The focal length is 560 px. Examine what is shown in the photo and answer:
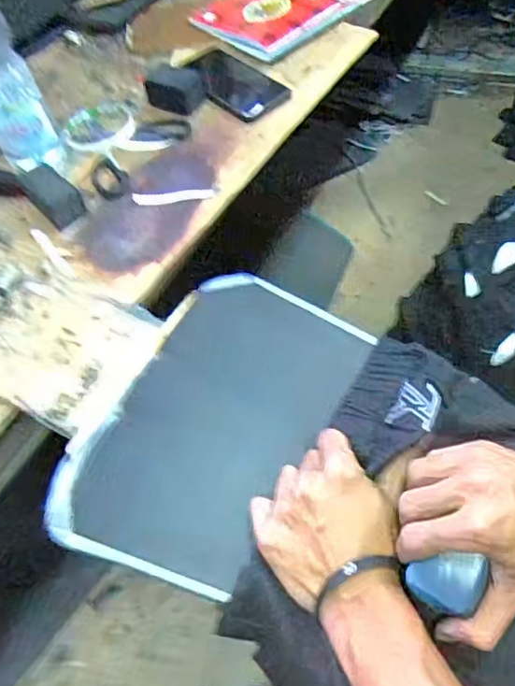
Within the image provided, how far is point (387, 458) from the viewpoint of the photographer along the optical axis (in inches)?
16.58

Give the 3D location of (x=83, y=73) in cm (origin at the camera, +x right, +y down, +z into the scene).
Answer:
(-23.7, -37.4, 78.0)

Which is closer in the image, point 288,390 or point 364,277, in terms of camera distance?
point 288,390

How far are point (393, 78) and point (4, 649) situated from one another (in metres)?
1.78

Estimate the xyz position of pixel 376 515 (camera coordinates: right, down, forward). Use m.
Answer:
(0.082, 0.115, 0.390)

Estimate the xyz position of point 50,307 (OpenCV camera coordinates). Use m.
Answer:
(-0.191, -0.037, 0.562)

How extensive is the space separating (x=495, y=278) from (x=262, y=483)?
63.0 centimetres

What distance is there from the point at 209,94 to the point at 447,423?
1.634 ft

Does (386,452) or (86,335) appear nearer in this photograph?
(386,452)

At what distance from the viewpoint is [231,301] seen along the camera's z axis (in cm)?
52.7

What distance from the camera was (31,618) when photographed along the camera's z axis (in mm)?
1145

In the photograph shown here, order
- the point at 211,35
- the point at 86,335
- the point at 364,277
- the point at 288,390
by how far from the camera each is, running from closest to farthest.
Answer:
the point at 288,390
the point at 86,335
the point at 211,35
the point at 364,277

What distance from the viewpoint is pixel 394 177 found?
165.1cm

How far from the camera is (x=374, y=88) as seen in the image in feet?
5.67

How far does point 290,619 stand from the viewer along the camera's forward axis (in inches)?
15.79

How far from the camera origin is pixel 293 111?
2.207 ft

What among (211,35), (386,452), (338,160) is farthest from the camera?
(338,160)

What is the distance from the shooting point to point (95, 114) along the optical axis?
0.71m

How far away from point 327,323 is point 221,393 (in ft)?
0.37

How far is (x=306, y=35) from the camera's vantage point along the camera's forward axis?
724 mm

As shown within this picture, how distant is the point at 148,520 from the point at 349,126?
147.5 centimetres

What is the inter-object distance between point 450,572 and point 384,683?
7.6cm

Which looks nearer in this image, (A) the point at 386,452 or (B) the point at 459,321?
(A) the point at 386,452
